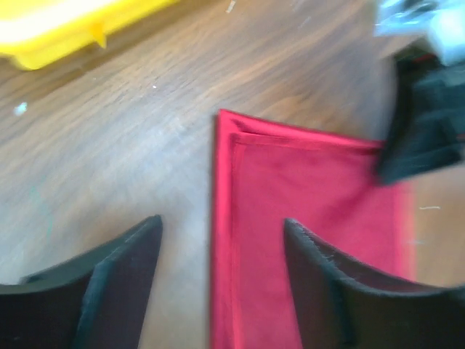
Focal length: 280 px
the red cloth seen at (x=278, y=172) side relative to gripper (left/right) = right
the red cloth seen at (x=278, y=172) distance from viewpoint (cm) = 26
